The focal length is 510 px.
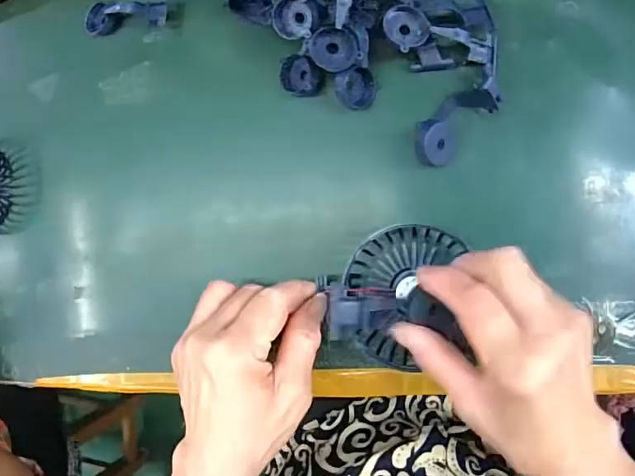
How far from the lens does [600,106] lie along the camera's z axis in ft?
0.981

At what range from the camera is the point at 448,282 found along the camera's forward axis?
253 mm

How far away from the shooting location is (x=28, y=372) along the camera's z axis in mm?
384

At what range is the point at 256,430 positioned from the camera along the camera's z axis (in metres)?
0.259

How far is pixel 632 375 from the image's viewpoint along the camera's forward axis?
0.299m

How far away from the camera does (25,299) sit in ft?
1.260

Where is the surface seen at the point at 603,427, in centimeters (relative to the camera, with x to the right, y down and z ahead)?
(15.9, 9.0, 22.8)

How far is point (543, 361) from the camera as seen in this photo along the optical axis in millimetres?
211

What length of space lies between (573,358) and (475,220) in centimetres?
12.3

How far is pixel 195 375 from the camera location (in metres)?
0.266

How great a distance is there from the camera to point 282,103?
0.345 meters

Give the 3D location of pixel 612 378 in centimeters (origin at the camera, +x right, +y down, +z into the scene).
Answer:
(21.0, 8.3, 30.0)

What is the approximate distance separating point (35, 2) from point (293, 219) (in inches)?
12.39

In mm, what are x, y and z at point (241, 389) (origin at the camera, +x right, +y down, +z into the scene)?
(-40, 80, 257)
